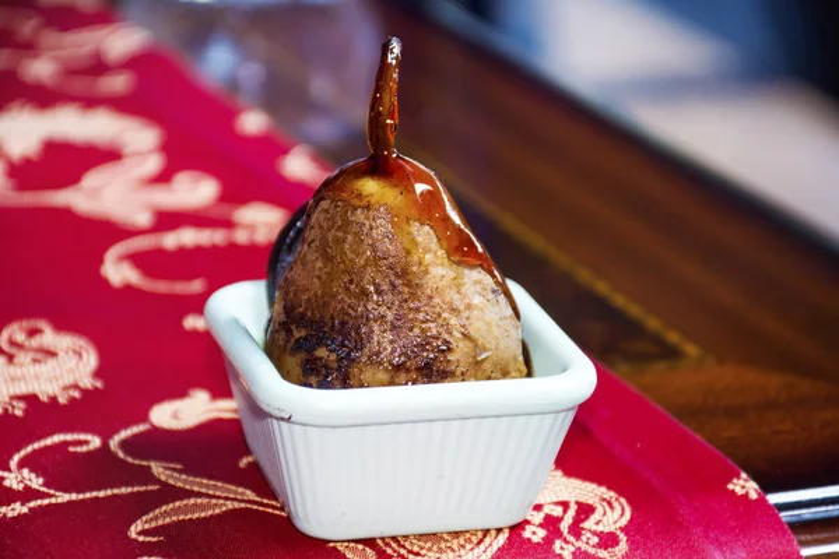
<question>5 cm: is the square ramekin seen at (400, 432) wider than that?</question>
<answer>yes</answer>
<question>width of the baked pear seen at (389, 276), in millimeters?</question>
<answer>51 mm</answer>
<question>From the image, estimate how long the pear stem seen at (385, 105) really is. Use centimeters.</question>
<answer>Around 3.0 cm long.</answer>
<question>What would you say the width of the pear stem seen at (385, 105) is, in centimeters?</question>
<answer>About 0.6 cm across.</answer>
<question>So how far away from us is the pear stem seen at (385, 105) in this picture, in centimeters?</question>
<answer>Roughly 38.7 cm.</answer>
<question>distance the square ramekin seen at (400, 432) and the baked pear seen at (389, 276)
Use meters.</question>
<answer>They're about 0.037 m apart.</answer>
